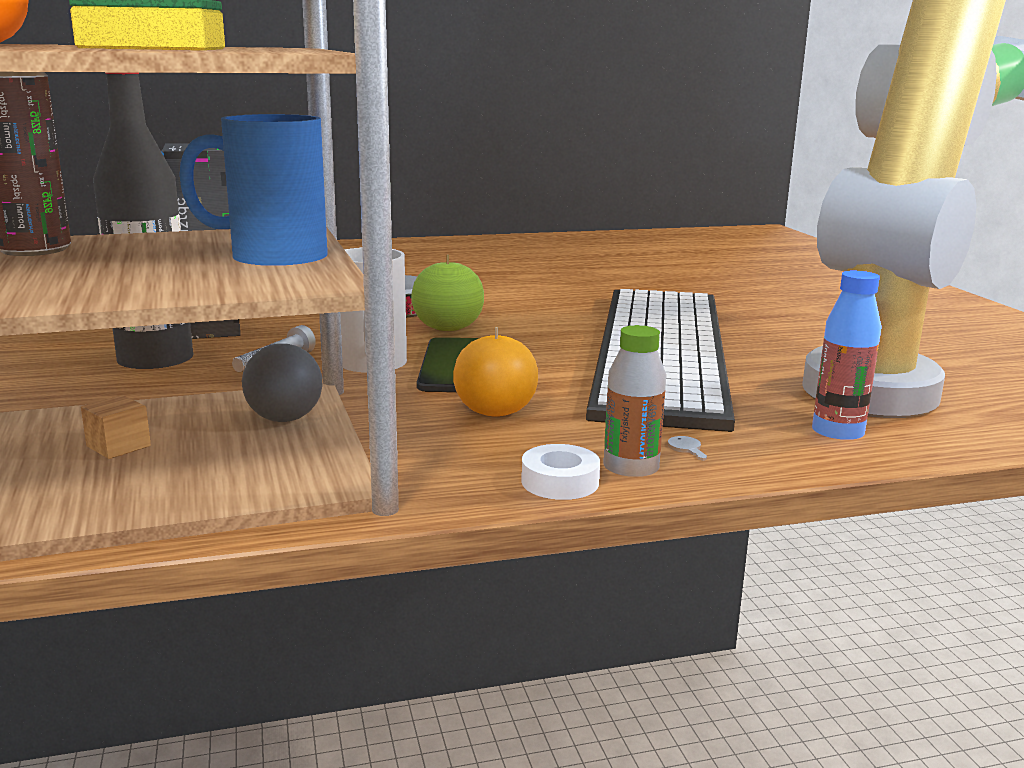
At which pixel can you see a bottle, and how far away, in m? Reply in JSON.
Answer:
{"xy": [635, 404], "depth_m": 0.730}

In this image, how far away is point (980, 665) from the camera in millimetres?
2079

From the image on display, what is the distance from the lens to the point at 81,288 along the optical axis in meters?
0.636

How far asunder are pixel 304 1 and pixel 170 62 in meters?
0.273

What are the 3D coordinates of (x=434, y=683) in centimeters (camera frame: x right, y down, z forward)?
(-15.8, 60.9, 194.0)

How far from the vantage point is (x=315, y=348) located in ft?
3.415

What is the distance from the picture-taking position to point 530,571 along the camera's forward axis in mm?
1909

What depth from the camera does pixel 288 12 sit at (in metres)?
1.452

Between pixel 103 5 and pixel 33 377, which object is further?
pixel 33 377

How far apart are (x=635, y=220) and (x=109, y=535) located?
1251 millimetres

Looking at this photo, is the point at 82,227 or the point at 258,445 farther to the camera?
the point at 82,227

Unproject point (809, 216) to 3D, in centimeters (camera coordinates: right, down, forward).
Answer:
(113.0, -63.6, 362.4)

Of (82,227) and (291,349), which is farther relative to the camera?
(82,227)

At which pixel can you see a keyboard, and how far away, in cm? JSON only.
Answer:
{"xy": [679, 354], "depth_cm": 99.8}

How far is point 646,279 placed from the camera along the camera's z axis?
1365 mm

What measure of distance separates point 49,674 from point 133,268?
1313 mm

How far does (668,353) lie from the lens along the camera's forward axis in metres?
0.991

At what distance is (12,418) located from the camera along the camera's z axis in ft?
2.667

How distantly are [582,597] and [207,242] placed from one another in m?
1.366
